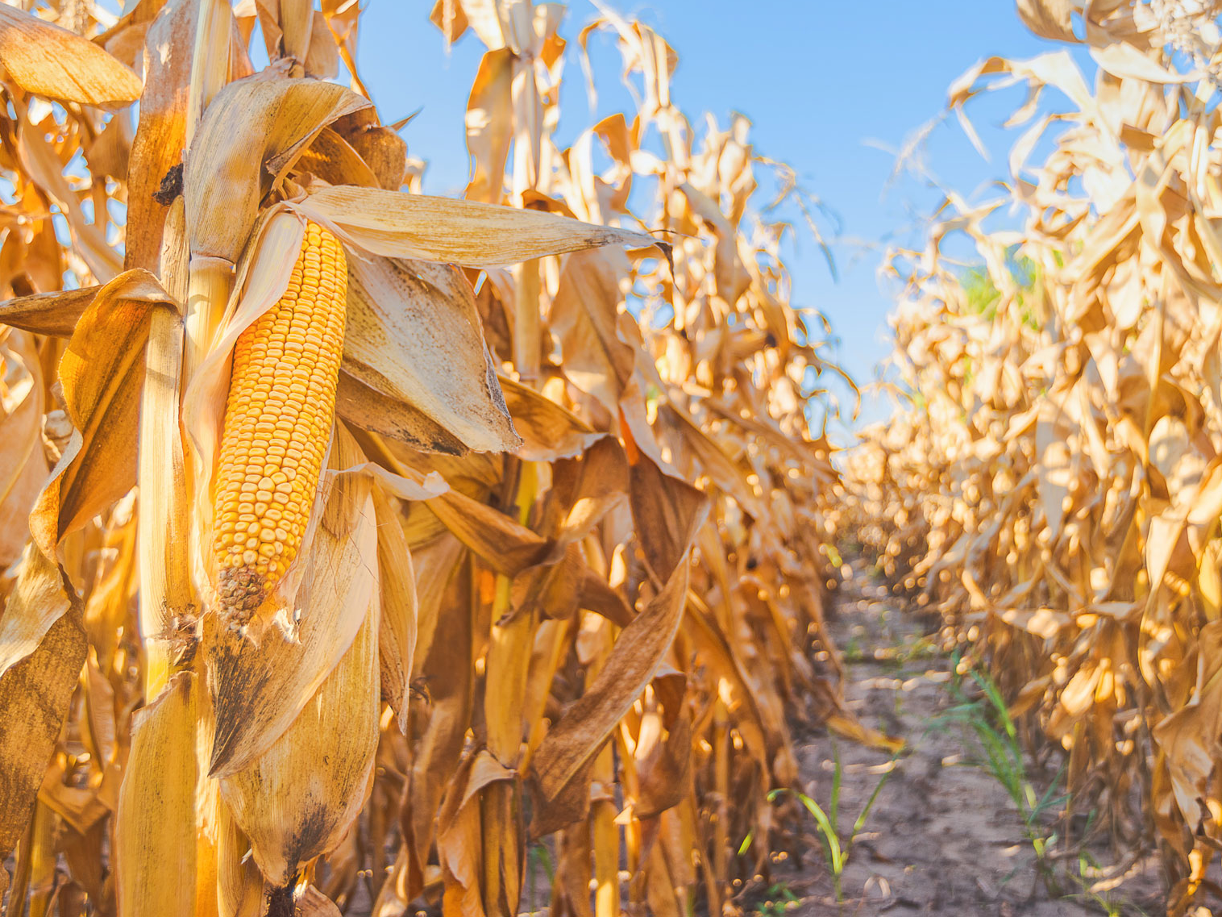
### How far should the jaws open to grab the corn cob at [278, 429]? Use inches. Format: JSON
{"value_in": 1.7}

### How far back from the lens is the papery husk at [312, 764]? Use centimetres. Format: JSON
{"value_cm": 40.5}

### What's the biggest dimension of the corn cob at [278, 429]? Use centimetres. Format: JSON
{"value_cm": 17.3}

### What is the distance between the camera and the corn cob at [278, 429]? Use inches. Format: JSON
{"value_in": 15.3}

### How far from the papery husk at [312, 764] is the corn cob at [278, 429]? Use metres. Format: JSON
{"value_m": 0.147}

